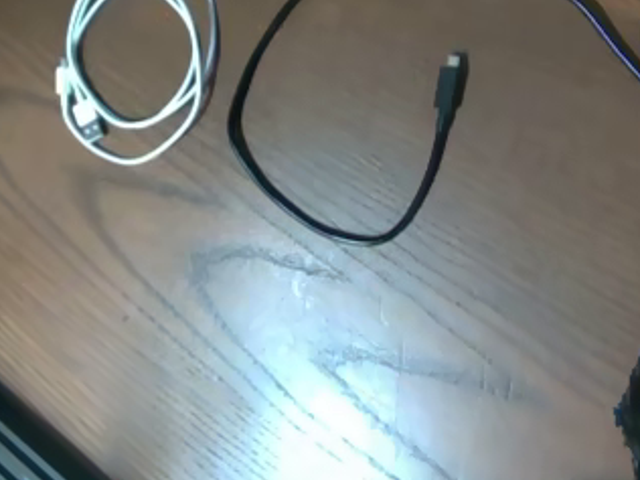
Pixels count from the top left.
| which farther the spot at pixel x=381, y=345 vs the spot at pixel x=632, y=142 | spot at pixel x=381, y=345 |
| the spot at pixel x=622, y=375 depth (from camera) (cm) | 32.0 |
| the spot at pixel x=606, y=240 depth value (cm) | 31.5 |
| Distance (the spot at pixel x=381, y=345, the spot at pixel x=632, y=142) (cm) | 15.8 |
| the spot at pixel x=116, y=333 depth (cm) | 41.8 |
